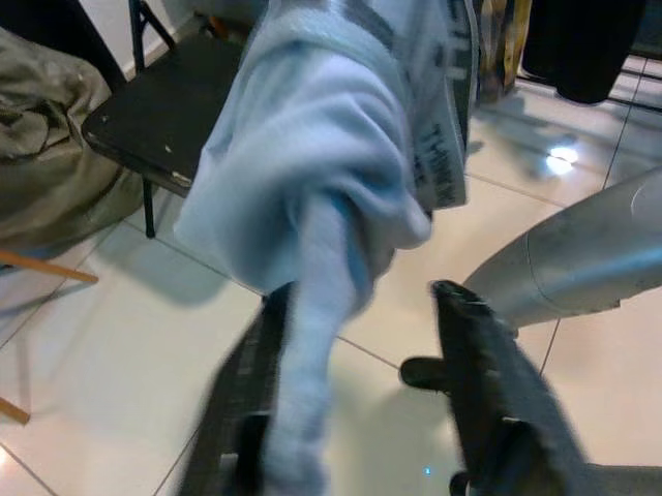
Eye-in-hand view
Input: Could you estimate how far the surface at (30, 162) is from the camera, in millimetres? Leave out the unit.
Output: 881
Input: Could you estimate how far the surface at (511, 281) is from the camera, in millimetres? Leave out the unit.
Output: 397
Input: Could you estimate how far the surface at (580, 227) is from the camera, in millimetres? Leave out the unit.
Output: 337
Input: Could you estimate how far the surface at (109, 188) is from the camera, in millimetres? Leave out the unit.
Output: 1043
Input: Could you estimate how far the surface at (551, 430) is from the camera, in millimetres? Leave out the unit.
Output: 67
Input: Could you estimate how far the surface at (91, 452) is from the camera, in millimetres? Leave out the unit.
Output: 835
